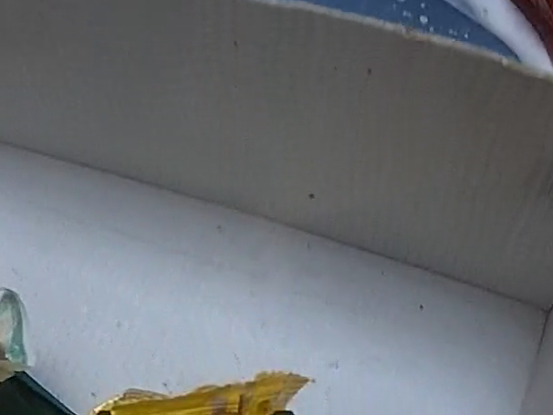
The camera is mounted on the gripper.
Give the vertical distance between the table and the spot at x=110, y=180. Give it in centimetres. 0.0 cm
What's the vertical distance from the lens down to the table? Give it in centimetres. 23.1 cm
